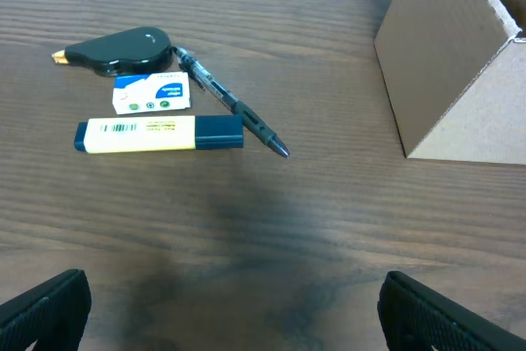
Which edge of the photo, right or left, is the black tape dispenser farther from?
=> right
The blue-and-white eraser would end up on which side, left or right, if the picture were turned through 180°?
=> right
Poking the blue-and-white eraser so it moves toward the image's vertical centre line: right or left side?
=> left
